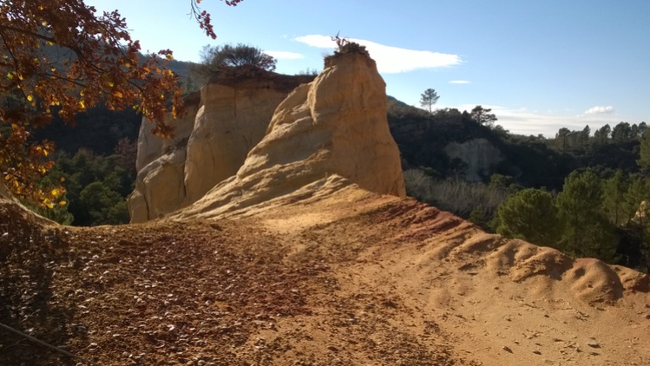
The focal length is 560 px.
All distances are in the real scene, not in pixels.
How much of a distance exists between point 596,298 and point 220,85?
1636cm

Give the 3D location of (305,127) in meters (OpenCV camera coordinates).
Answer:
(-0.47, -1.38, 13.80)

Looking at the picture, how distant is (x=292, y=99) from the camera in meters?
15.4

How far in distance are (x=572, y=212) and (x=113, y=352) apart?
84.0ft

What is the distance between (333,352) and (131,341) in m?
1.69

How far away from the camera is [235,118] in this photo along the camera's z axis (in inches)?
791

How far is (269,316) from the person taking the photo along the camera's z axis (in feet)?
17.8

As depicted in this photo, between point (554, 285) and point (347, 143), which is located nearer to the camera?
point (554, 285)

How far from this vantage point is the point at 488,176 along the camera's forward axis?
5867cm

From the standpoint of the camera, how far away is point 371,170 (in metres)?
13.6

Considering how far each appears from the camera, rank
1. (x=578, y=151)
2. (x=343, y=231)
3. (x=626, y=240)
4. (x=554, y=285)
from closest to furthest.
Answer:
(x=554, y=285) → (x=343, y=231) → (x=626, y=240) → (x=578, y=151)

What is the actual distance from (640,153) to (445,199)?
1365 inches

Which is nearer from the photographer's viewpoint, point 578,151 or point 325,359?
point 325,359

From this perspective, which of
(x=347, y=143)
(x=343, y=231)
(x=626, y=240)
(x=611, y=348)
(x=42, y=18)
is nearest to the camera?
(x=42, y=18)

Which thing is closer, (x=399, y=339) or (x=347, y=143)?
(x=399, y=339)

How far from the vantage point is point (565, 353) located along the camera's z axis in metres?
5.37

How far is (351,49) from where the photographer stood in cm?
1427

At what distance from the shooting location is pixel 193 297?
5.58 meters

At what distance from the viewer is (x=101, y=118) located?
2021 inches

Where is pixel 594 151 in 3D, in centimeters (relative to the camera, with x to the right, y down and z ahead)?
(3331, -392, 6960)

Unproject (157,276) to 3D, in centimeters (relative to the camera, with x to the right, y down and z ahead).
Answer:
(-180, 100, 601)

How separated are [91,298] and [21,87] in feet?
6.54

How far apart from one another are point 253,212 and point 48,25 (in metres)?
6.69
